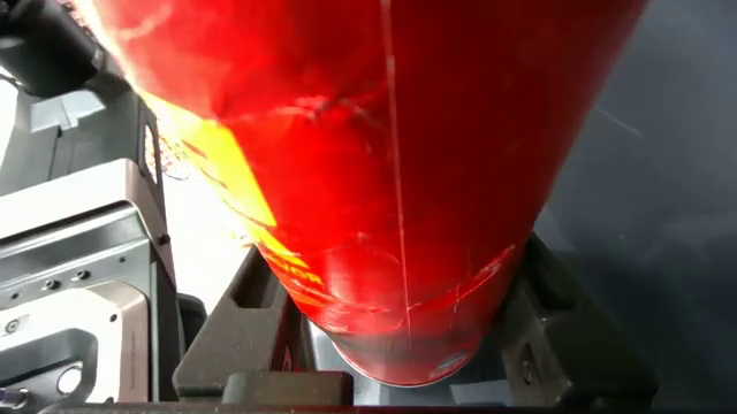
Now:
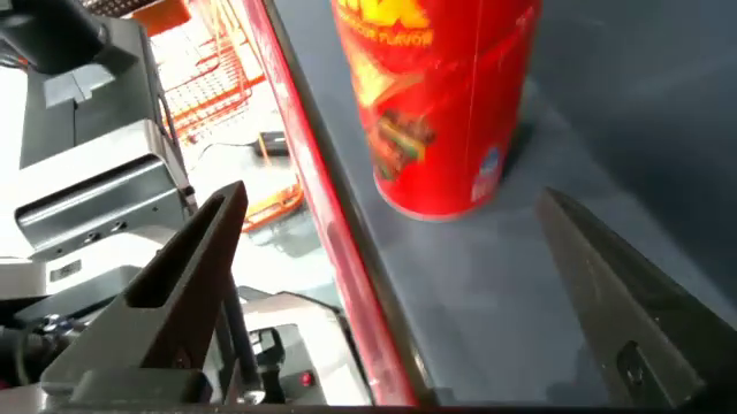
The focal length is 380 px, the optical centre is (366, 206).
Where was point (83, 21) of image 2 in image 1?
[77, 43]
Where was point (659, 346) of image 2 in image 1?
on the gripper
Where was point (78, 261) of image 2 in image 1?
[27, 316]
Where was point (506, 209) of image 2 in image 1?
[479, 384]
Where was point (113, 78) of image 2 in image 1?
[102, 107]
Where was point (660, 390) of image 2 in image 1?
on the gripper
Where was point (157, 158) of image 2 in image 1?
[130, 204]
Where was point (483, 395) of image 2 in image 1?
out of view
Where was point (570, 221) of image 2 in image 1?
on the gripper
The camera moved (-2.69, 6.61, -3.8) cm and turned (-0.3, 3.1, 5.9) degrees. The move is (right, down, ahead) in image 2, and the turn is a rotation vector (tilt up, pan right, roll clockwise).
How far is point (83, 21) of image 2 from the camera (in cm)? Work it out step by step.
Match in image 1: (77, 43)
Lens distortion: small
With the camera's turn undone = (77, 43) rotated by (0.3, -3.1, -5.9) degrees = (26, 66)
Disparity in x = 26 - 83 = -57 px
Pixels from centre = 26 - 366 = -340 px
Depth = (focal length * move right - pixels from centre * move ahead) / disparity = (380 * (-2.69) - (-340) * (-3.8)) / (-57) = (-1022.2 - 1292) / (-57) = -2314.2 / (-57) = 40.6 cm
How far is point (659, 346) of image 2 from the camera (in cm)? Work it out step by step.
Match in image 1: it moves with the camera, so can't triangulate
Depth by eye ~ 7.1 cm
